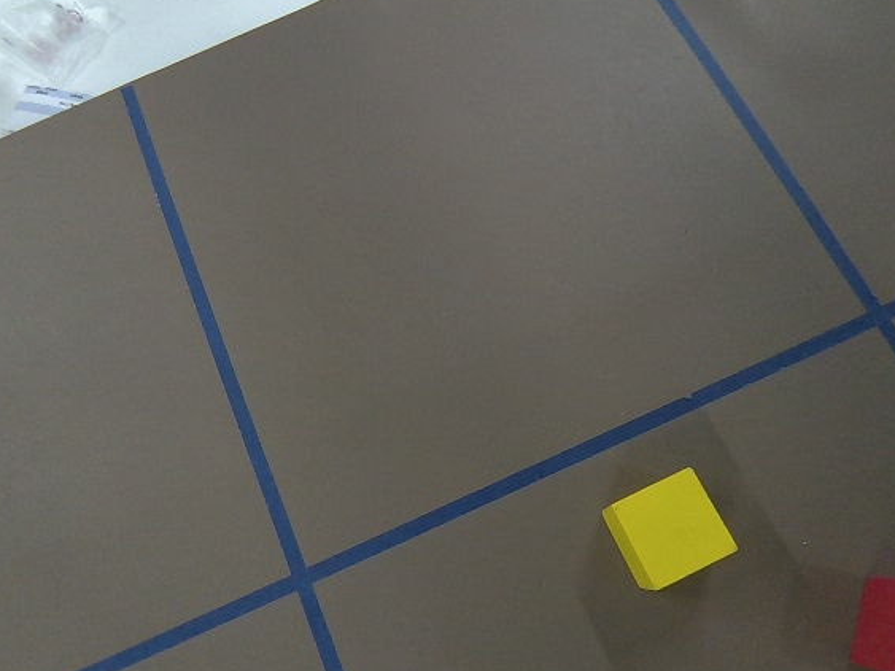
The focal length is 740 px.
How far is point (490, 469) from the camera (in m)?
0.470
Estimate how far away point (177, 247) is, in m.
0.537
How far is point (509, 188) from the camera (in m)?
0.523
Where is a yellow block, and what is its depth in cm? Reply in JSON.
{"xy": [666, 527], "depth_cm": 40.3}
